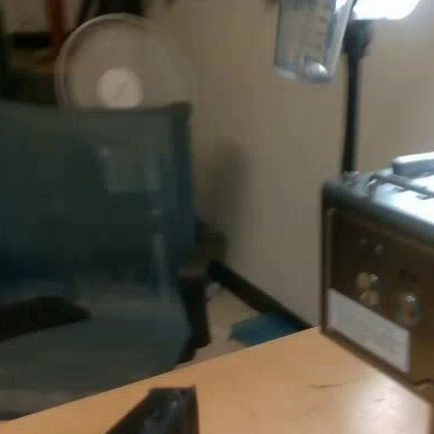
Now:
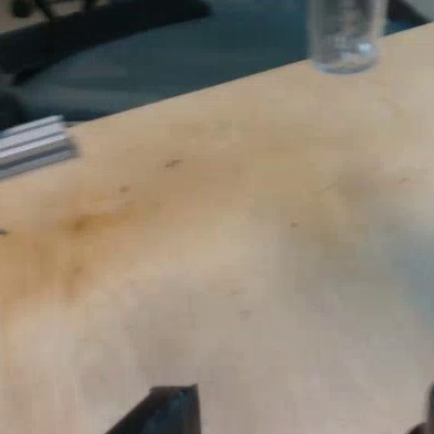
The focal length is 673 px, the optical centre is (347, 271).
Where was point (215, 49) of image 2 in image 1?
[90, 349]
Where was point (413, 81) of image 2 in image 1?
[265, 387]
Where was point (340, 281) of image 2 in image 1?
out of view
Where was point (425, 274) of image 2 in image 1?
out of view
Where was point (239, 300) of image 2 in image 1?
out of view
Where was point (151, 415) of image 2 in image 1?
on the gripper
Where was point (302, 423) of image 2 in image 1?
out of view
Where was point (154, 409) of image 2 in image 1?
on the gripper
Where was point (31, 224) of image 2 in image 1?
out of view
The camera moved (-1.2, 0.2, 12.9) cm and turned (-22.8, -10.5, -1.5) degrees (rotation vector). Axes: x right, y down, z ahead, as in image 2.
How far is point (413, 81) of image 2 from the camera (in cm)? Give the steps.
Same point in image 1: (265, 387)
Lens distortion: small
With the camera's turn undone = (265, 387) rotated by (22.8, 10.5, 1.5) degrees = (391, 114)
Parallax in y = 114 − 81 = 33 px
Pixels from centre = 114 − 271 = -157 px
Depth = (focal length × move down − pixels from centre × move ahead) ÷ parallax = (673 × 0.2 − (-157) × 12.9) ÷ 33 = (134.6 − (-2025.3)) ÷ 33 = 2159.9 ÷ 33 = 65.5 cm
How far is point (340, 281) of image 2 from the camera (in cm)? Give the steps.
Same point in image 1: out of view, so can't triangulate
Estimated depth ≈ 46.2 cm
